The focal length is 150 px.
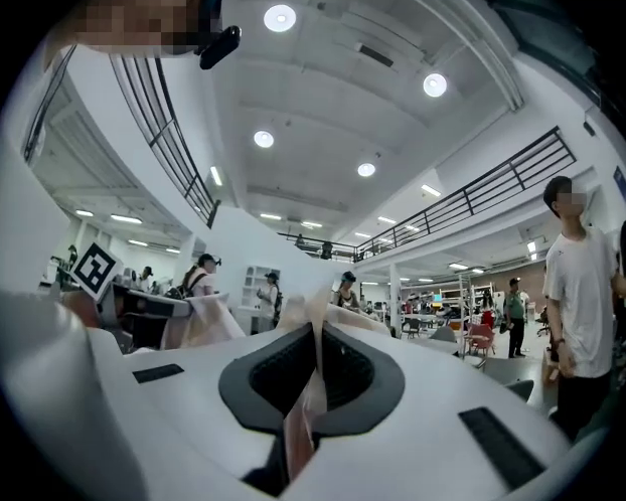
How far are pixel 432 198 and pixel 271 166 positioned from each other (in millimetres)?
6967

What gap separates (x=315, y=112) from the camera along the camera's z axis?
3.381 metres

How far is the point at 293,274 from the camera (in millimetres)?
4428

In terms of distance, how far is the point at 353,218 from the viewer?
794.0 cm

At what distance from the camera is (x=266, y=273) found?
413.3cm

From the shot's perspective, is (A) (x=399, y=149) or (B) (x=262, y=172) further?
(B) (x=262, y=172)

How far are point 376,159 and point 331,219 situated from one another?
466.6 cm

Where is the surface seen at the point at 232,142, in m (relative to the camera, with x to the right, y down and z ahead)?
(-2.572, -3.434, 3.925)

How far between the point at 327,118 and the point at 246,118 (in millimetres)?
2451

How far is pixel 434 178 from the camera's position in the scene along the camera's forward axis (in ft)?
14.369

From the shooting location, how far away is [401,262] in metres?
4.166

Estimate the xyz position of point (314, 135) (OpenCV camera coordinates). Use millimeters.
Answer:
(24, -3669, 4144)

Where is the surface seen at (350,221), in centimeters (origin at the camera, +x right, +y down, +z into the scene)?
(212.5, -162.1, 830.9)

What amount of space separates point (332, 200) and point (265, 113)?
487.2 centimetres

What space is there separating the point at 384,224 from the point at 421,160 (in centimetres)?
440.1

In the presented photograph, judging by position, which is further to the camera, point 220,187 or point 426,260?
point 220,187

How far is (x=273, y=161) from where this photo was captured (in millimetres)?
5350

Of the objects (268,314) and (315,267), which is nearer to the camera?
(268,314)

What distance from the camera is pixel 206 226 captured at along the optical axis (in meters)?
3.745

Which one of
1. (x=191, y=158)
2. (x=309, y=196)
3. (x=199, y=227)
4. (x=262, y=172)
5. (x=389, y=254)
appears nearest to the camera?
(x=191, y=158)

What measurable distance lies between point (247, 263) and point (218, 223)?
1.544 meters

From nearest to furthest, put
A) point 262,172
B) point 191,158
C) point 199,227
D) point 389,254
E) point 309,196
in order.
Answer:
point 191,158 < point 199,227 < point 389,254 < point 262,172 < point 309,196

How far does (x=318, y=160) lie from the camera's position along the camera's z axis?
5.142m
